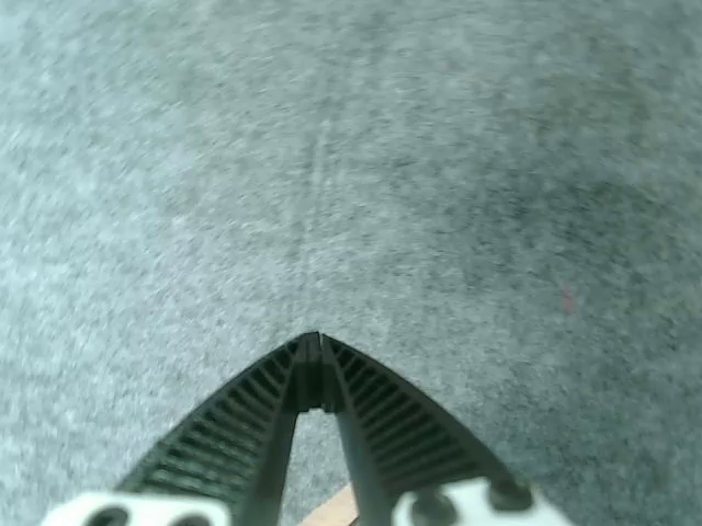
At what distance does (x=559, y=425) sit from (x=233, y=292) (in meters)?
0.169

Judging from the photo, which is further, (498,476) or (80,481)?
(80,481)

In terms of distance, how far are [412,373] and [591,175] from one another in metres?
0.123

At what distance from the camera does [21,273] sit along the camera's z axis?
25.3cm

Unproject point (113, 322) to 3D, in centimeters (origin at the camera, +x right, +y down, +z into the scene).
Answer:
(-11.9, 3.0, 25.1)

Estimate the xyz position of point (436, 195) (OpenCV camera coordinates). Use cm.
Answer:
(4.1, -3.2, 23.2)

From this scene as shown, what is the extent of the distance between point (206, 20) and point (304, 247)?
0.384 feet

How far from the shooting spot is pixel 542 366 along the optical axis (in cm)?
23.3

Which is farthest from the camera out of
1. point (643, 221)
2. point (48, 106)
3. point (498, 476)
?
point (48, 106)

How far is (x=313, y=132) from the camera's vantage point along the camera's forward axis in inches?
9.26

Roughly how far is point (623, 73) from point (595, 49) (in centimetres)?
1.7

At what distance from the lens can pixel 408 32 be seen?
0.747ft

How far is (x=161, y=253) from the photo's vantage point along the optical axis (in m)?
0.246

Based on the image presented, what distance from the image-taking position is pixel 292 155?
0.777ft

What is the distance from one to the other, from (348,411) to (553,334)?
16.2cm

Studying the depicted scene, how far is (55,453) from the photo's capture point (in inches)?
10.14

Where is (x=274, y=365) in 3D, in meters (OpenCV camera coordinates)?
(-0.018, 0.024, 0.119)

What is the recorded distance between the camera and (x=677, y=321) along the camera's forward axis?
8.92 inches

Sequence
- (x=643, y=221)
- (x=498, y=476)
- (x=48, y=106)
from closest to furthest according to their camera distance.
(x=498, y=476) → (x=643, y=221) → (x=48, y=106)

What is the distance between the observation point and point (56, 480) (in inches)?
10.17

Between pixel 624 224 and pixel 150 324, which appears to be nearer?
pixel 624 224

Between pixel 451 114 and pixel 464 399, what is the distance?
134 millimetres
